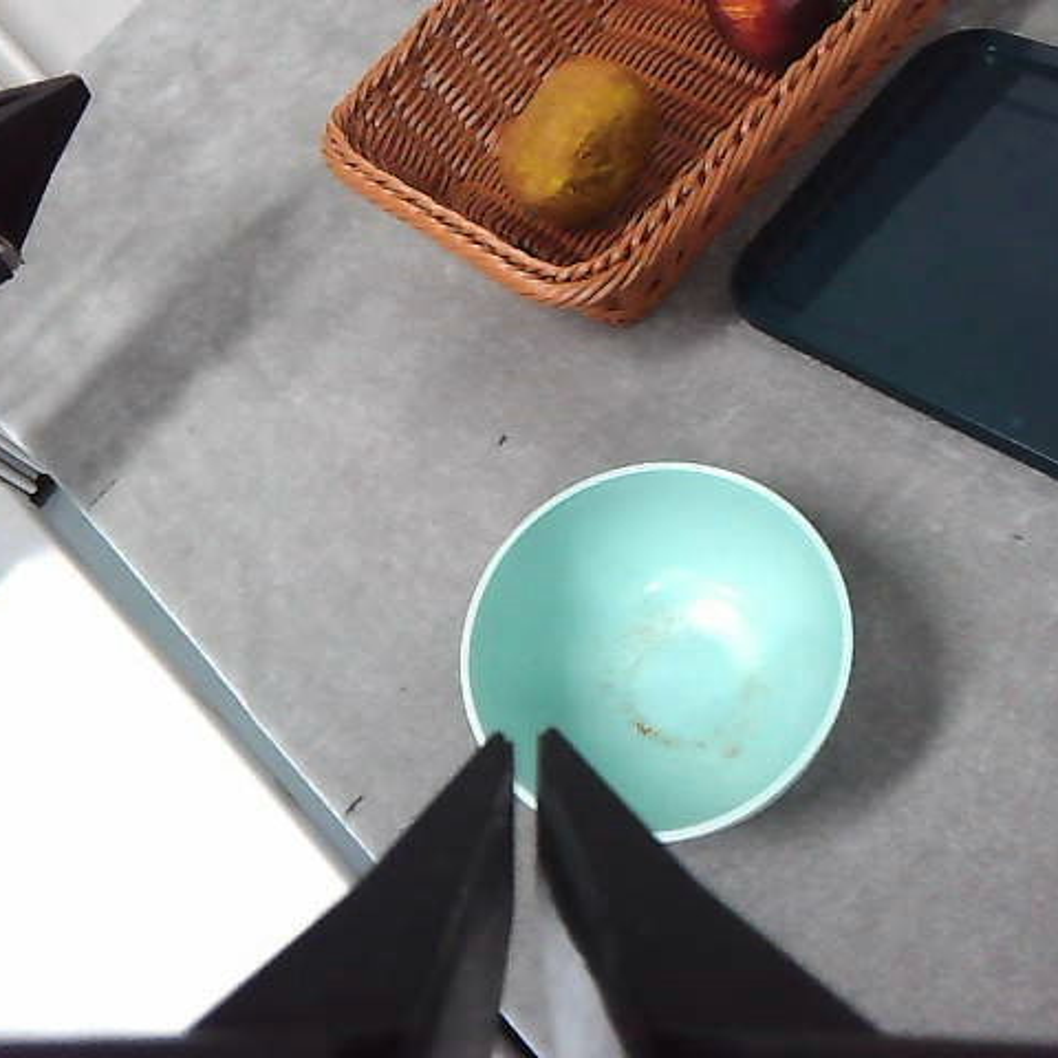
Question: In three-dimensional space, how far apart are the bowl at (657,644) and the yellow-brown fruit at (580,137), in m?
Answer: 0.206 metres

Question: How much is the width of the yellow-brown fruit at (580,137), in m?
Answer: 0.070 metres

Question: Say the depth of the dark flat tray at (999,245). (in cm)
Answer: 37.2 centimetres

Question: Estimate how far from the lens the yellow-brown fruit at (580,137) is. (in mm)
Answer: 401 millimetres

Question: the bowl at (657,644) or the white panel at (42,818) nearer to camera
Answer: the bowl

